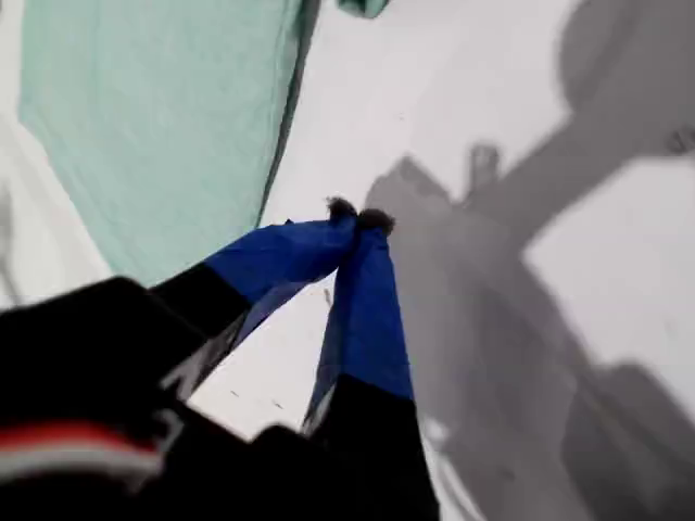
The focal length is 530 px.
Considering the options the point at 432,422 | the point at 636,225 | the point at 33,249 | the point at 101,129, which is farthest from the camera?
the point at 33,249

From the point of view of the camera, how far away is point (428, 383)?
0.611 feet

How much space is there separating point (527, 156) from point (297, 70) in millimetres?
100

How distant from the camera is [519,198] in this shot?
6.05 inches

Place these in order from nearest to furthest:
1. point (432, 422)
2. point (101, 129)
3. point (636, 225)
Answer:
point (636, 225)
point (432, 422)
point (101, 129)

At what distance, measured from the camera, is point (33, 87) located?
390 millimetres

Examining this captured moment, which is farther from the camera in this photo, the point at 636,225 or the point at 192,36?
the point at 192,36

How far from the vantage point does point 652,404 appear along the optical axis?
0.451 ft

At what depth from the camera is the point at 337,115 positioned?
0.195 metres

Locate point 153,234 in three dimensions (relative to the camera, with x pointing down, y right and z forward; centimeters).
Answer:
(-1.5, -10.8, 30.3)

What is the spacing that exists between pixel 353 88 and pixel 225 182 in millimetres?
87

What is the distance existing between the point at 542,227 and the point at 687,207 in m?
0.035

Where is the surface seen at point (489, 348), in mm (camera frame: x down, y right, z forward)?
(28, 45, 168)

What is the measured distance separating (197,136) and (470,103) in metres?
0.146

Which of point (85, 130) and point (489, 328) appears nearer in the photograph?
point (489, 328)

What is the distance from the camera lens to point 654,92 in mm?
128

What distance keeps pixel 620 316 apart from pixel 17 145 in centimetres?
46.0

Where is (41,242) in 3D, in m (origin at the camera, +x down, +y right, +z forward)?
(-0.015, -0.246, 0.436)

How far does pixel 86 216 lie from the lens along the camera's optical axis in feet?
1.186

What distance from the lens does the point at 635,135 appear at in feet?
0.432

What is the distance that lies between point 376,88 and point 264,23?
0.205 feet

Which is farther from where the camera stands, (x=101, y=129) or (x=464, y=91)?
(x=101, y=129)

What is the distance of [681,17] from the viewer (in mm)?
122
